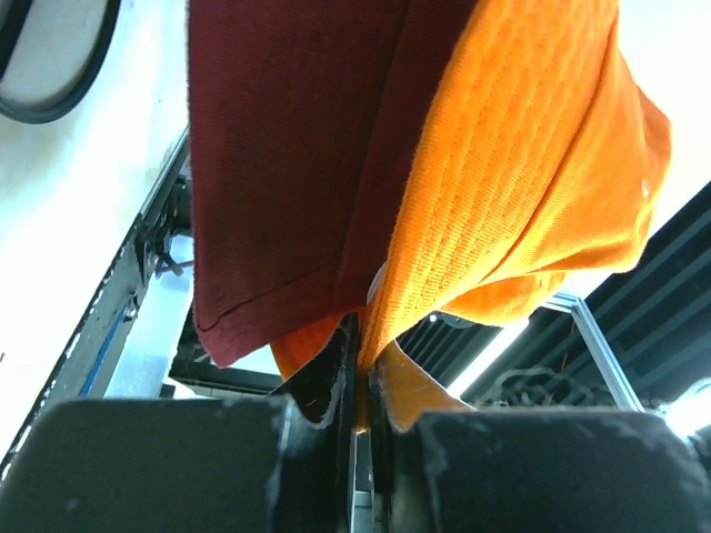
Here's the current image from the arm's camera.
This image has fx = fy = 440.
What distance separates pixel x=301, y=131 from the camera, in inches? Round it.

5 in.

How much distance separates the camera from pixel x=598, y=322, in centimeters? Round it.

266 cm.

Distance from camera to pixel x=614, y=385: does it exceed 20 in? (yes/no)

Yes.

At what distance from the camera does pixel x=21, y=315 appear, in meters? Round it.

0.21 m.

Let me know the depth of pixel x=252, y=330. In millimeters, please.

152 mm.

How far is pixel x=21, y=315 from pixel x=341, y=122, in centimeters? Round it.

19 cm.

